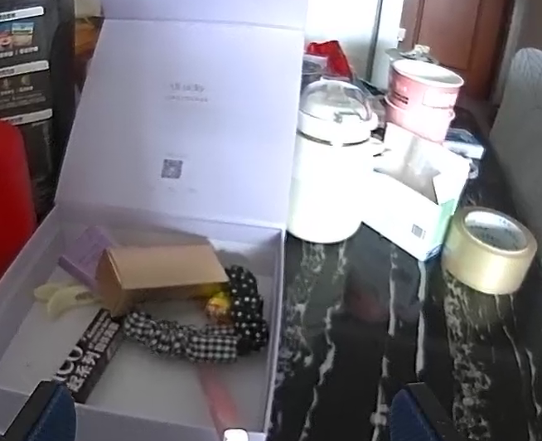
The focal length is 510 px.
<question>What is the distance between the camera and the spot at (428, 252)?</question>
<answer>About 21.4 inches</answer>
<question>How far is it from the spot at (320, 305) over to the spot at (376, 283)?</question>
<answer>About 2.9 inches</answer>
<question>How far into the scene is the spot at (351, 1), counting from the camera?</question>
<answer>About 39.6 inches</answer>
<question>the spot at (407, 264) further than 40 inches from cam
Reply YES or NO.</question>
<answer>NO</answer>
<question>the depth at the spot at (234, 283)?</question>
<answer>About 16.6 inches</answer>
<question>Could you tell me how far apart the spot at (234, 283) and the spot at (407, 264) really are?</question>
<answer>About 8.5 inches</answer>
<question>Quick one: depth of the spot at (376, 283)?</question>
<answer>About 19.9 inches</answer>
